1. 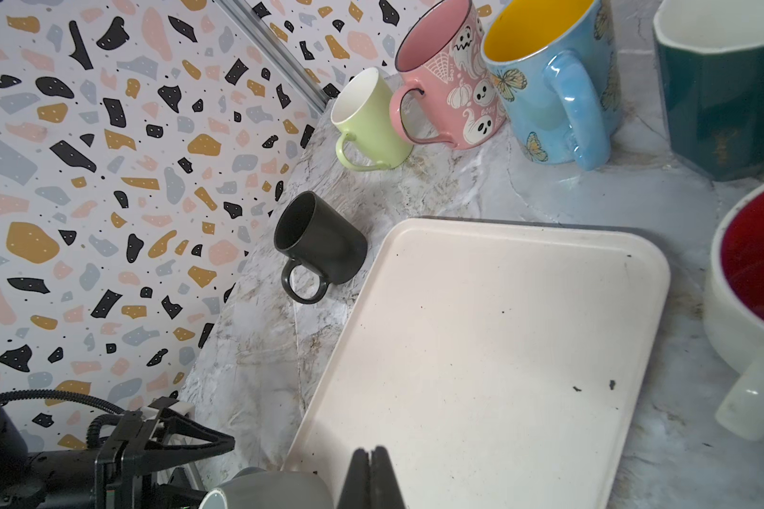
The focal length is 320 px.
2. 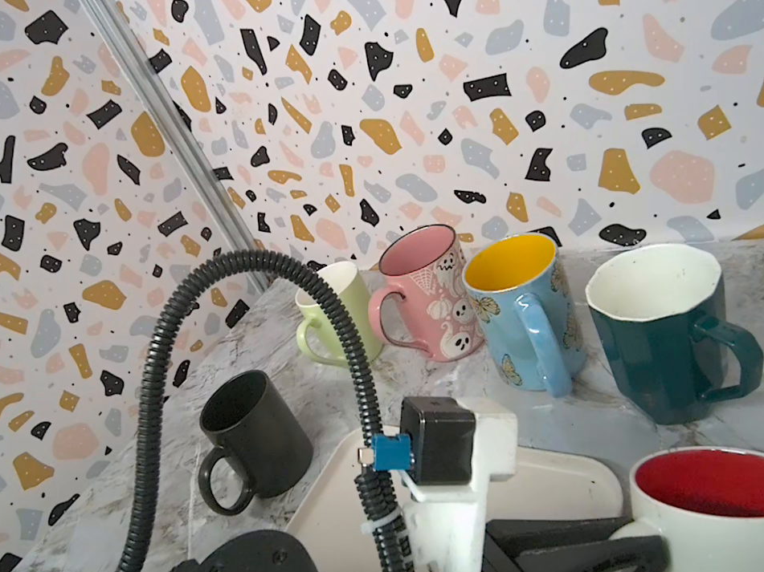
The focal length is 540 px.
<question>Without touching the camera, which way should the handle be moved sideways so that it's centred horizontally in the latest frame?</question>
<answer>left</answer>
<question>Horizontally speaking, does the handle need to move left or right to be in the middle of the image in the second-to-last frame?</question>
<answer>left</answer>
